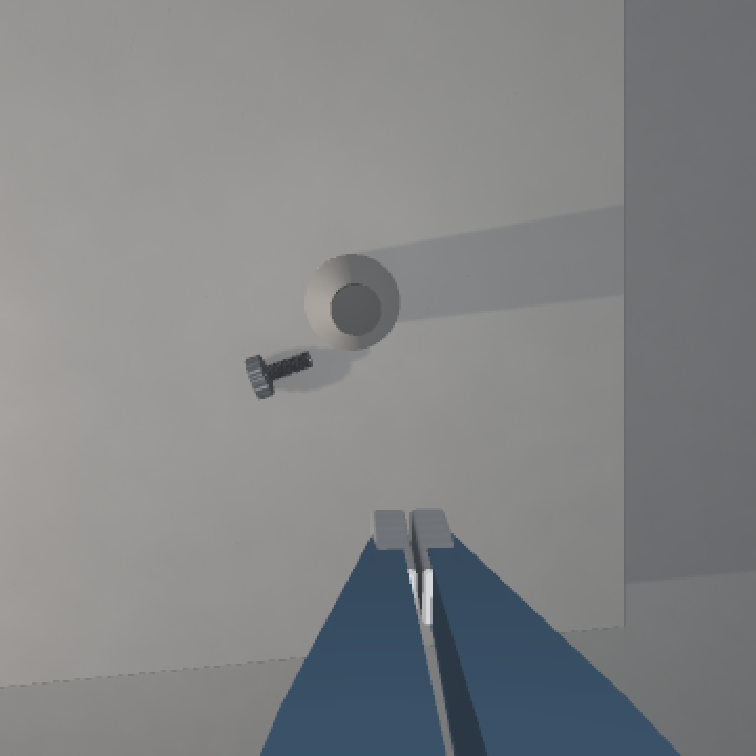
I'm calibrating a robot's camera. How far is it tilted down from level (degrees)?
roughly 78°

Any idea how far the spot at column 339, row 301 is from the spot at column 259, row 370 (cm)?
roughly 19.1 cm

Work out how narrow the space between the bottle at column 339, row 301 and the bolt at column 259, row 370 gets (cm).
roughly 2.9 cm

